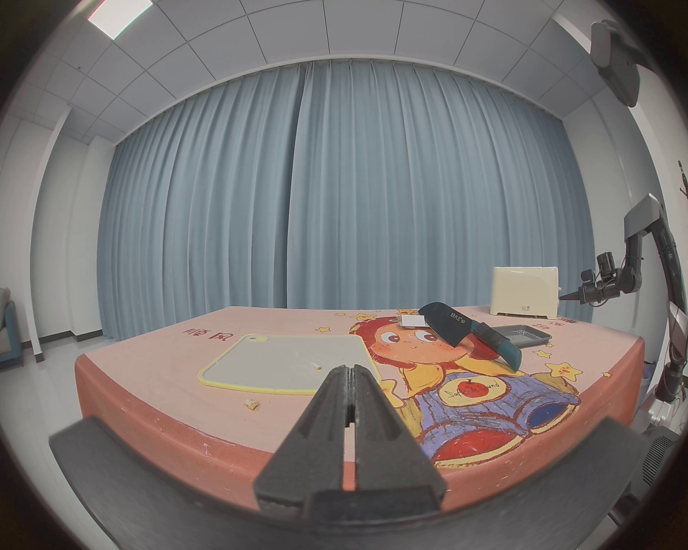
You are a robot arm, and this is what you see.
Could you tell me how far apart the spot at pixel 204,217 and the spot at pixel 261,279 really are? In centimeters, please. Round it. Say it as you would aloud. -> Seventy centimetres.
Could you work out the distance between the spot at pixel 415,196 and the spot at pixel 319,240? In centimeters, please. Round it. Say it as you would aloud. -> Sixty-nine centimetres.
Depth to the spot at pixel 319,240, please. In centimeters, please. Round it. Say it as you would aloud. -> One hundred fifteen centimetres.
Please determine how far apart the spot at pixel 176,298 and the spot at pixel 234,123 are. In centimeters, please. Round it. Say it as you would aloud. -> One hundred fifty-six centimetres.
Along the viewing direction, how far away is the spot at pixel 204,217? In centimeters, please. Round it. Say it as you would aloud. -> One hundred nineteen centimetres.
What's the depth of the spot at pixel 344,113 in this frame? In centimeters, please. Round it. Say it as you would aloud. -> One hundred fourteen centimetres.
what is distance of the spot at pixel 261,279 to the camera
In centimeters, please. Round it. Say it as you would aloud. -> One hundred sixteen centimetres.
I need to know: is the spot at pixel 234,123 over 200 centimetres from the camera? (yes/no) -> No.
